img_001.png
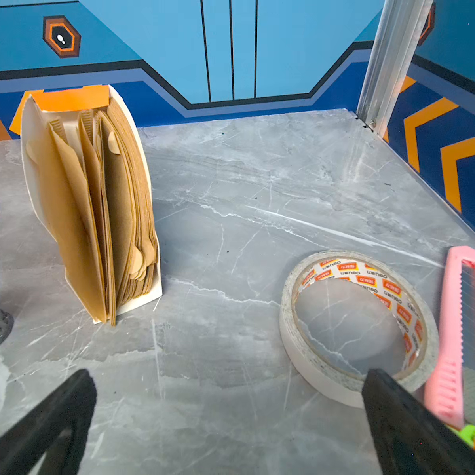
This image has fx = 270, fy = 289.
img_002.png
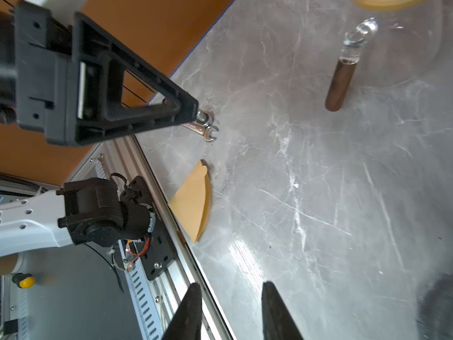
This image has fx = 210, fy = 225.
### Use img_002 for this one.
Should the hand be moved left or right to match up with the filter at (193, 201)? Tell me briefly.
Left.

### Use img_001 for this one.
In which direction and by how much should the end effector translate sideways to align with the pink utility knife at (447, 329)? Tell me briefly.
Looks like 14.0 cm to the right.

